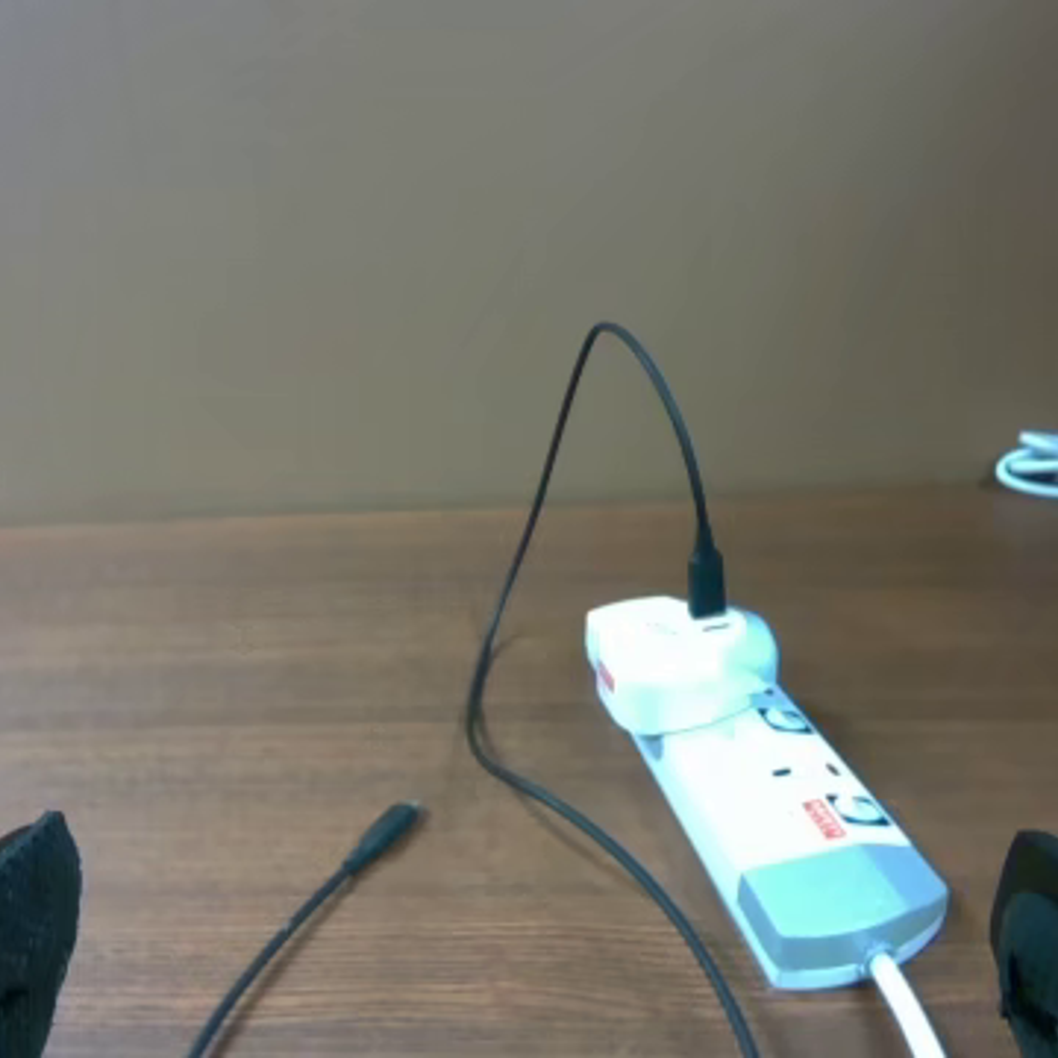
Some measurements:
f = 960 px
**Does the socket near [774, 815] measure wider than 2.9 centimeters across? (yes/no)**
Yes

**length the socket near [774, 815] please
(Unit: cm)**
15.4 centimeters

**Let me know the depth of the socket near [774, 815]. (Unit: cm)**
32.5 centimeters

